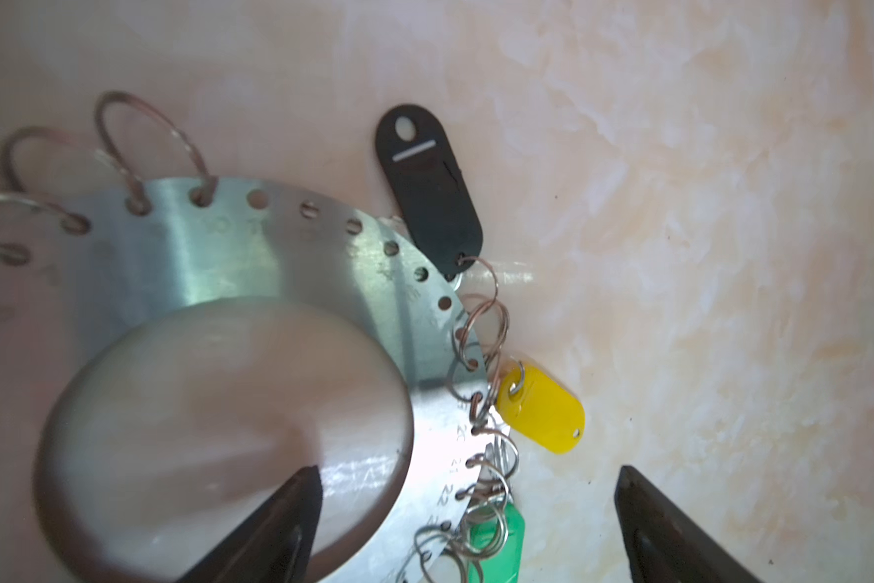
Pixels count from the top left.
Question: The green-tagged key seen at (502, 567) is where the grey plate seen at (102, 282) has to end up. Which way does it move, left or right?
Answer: right

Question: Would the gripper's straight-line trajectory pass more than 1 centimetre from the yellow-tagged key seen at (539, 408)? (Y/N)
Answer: Y

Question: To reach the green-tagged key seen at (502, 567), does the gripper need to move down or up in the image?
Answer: down

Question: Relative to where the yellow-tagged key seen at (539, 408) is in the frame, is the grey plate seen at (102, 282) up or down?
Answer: up

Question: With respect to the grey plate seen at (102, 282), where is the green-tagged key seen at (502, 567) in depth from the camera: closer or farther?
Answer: farther

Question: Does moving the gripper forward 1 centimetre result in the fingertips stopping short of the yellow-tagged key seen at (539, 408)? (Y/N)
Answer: Y

